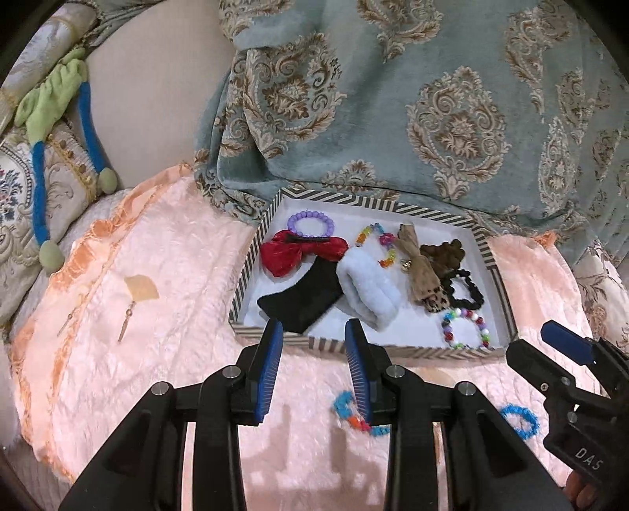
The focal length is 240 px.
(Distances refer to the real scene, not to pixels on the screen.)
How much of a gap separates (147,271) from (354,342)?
316mm

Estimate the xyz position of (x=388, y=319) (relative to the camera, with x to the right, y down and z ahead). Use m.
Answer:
(0.079, 0.060, 0.247)

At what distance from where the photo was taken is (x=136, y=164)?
0.47m

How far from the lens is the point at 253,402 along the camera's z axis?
0.215 ft

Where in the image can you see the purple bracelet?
[311, 222]

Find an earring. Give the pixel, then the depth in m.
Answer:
(128, 318), 0.234 m

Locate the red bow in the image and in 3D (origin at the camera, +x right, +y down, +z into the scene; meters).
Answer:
[291, 252], at (-0.028, -0.014, 0.288)

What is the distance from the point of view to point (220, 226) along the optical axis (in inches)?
14.02

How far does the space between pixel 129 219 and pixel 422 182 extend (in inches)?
20.95

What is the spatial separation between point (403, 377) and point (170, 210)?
0.43 metres

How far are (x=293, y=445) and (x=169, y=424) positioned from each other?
0.16m

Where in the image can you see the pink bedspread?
(130,354)

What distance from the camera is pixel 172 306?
25.5cm

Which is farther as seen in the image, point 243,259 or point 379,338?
point 243,259

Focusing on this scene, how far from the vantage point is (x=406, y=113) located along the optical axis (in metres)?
0.32

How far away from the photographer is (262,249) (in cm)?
29.1

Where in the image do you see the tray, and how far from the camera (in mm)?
(252,275), 270 mm

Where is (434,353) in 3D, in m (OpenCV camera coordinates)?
(0.120, 0.090, 0.208)

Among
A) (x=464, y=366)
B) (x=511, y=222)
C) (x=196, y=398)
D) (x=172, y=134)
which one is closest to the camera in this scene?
(x=196, y=398)

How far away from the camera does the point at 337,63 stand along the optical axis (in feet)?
0.93

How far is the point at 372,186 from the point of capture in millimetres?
378
